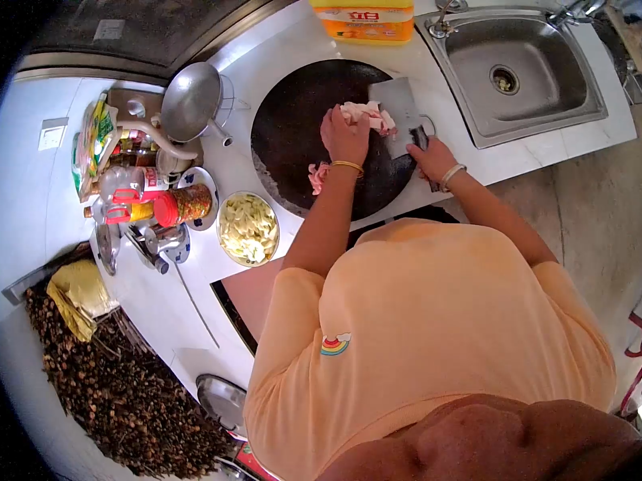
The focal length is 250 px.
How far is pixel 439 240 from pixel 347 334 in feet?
0.50

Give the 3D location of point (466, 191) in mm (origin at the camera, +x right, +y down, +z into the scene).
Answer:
(247, -87, 362)

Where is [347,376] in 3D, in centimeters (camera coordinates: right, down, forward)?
(1.9, 11.3, 18.3)

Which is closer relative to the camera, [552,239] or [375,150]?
[375,150]

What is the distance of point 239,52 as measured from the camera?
1.679 ft

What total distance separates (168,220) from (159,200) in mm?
59

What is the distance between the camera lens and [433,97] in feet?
1.41

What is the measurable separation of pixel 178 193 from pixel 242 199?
0.598 ft

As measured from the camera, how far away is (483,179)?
44.9cm

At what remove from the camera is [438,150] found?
0.40 meters

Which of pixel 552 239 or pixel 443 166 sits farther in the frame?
pixel 552 239

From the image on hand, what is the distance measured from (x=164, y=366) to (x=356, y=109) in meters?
2.67

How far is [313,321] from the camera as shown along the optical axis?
27.8cm

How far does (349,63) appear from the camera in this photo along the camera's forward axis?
0.45 metres

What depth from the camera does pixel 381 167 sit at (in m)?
0.49

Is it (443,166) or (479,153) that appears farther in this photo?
(479,153)

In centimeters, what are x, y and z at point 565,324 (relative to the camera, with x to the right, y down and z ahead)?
(23.0, 8.3, 13.5)

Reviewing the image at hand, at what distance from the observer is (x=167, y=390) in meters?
1.75

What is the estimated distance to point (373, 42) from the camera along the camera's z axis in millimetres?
415

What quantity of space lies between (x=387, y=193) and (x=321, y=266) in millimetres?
243

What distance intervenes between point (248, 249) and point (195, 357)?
76.9cm

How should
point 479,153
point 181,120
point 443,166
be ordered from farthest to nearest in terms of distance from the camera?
point 181,120 → point 479,153 → point 443,166

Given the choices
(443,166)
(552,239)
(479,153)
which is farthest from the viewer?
(552,239)
